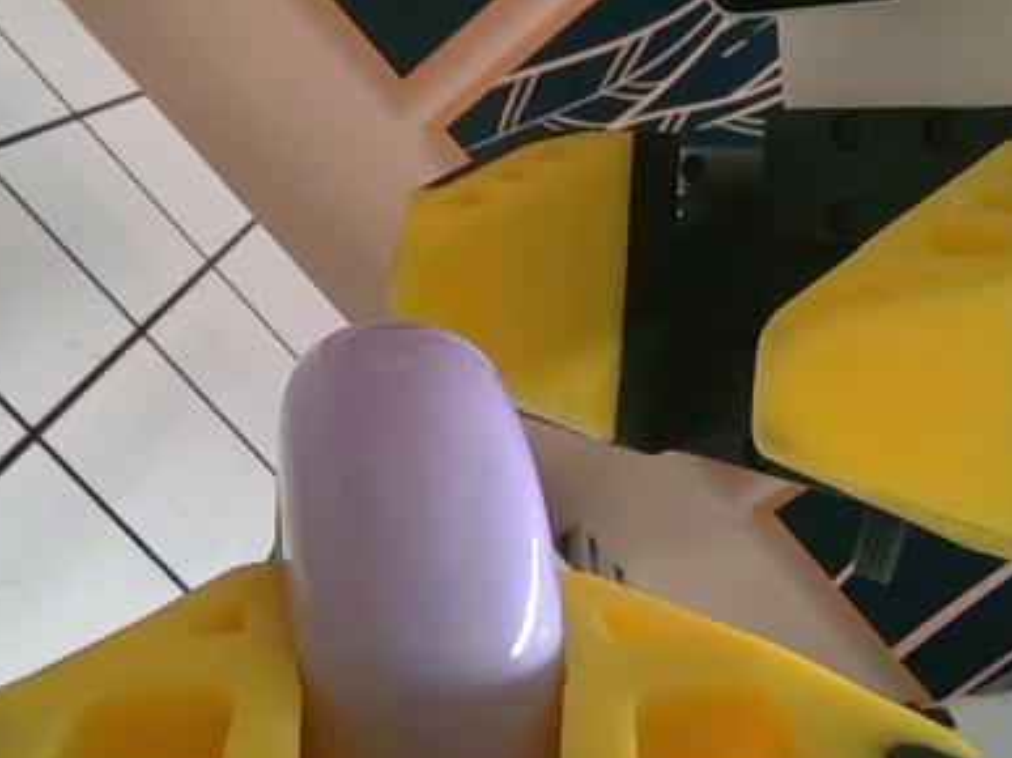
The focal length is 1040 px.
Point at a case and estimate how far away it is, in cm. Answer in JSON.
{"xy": [419, 573], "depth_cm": 7.0}
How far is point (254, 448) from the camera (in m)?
0.452
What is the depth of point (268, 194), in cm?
69.5
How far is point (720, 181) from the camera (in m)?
0.207
